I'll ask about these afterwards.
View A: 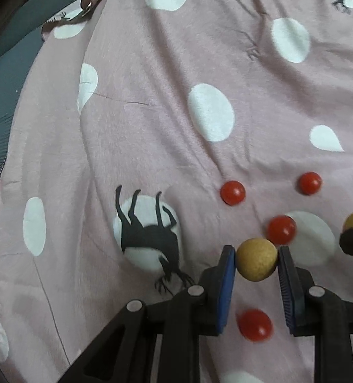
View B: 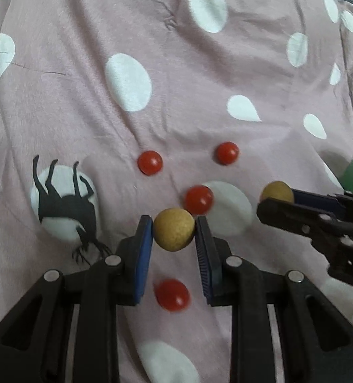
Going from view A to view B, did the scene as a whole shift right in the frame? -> no
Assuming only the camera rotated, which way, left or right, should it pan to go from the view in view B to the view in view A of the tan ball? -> left
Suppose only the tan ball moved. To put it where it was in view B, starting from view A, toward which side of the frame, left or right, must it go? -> left
